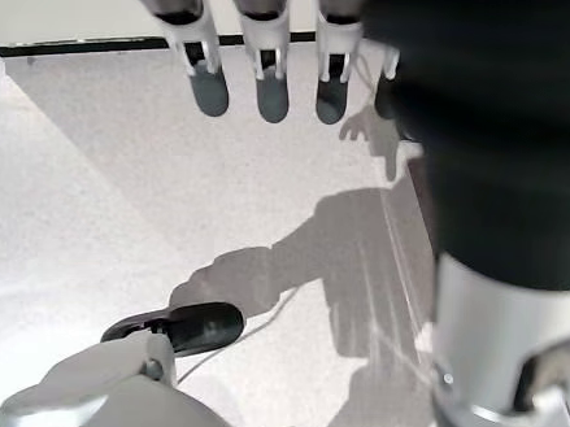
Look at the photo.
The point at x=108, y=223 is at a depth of 61 cm.
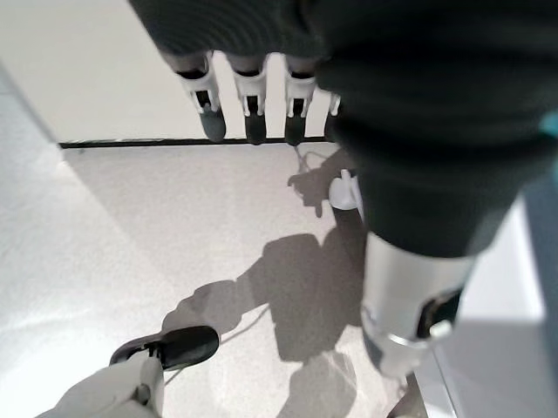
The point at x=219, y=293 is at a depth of 58 cm.
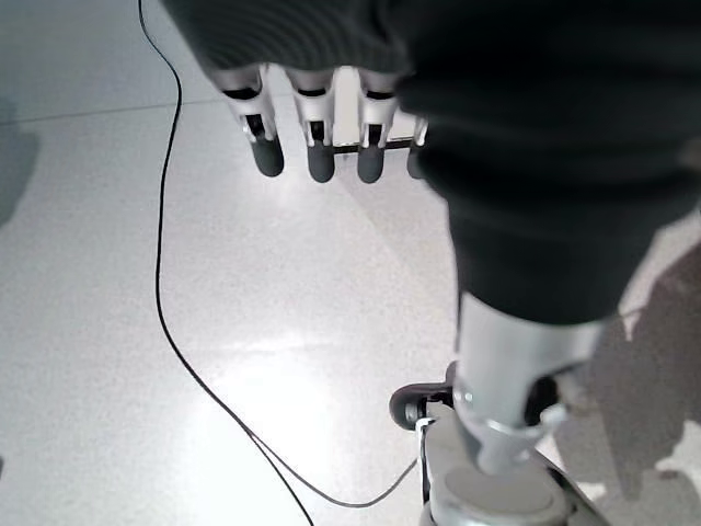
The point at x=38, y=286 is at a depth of 64 cm.
